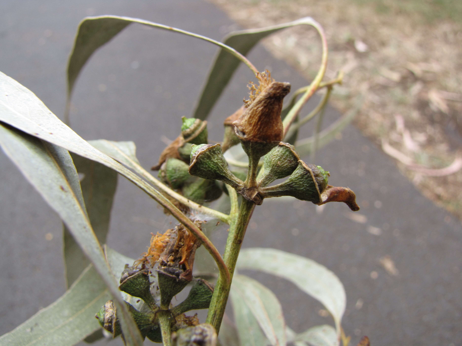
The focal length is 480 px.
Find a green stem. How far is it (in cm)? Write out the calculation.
Location: (229, 263)
Opposite edges: (213, 325), (247, 200)
Size in pixels = sqrt((247 - 213)^2 + (325 - 200)^2) = 130 px
Real size: about 2.8 cm
Depth = focal length * real size / size in pixels = 480 * 2.8 / 130 = 10.3 cm
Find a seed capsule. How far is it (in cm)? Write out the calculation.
Location: (301, 184)
Opposite edges: (261, 194), (328, 175)
Size in pixels = sqrt((328 - 261)^2 + (194 - 175)^2) = 70 px
Real size: about 1.4 cm
Depth = focal length * real size / size in pixels = 480 * 1.4 / 70 = 9.6 cm
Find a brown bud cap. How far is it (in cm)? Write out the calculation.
Location: (263, 116)
Opposite edges: (248, 141), (283, 82)
Size in pixels = sqrt((283 - 248)^2 + (141 - 82)^2) = 69 px
Real size: about 1.3 cm
Depth = focal length * real size / size in pixels = 480 * 1.3 / 69 = 9.0 cm
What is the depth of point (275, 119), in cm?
9.2
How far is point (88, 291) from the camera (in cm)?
14.7
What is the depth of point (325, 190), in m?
0.095
